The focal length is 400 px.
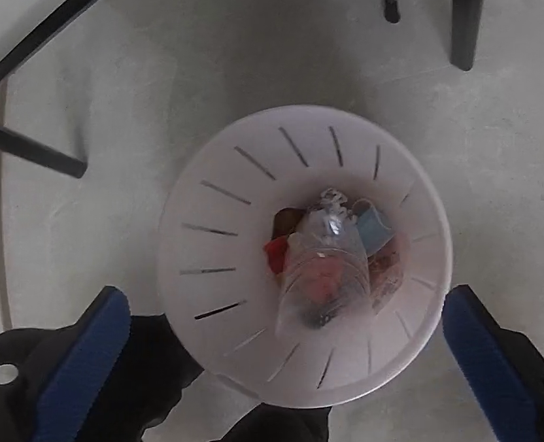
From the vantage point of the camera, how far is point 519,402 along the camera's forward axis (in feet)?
0.219

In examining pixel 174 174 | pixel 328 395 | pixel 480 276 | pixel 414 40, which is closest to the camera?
pixel 328 395

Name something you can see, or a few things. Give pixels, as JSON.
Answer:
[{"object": "clear plastic bottle", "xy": [324, 265]}]

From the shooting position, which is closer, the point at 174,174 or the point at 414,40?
the point at 414,40

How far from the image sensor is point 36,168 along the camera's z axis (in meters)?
1.157

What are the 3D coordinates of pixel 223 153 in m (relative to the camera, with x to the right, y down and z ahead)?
(-0.045, -0.062, 0.367)

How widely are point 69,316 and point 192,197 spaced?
3.022 ft

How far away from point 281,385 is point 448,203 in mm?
593

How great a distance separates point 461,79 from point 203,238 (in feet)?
2.288

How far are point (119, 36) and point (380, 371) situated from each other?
1188mm

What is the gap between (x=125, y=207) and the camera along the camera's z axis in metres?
1.022

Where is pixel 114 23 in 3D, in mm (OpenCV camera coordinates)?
(-515, -621, 1110)

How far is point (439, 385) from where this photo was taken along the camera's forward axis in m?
0.752

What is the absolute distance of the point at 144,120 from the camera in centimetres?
102.8

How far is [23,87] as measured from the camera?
1.231m

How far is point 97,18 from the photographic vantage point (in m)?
1.140

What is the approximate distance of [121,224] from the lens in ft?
3.356

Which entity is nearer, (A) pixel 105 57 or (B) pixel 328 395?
(B) pixel 328 395
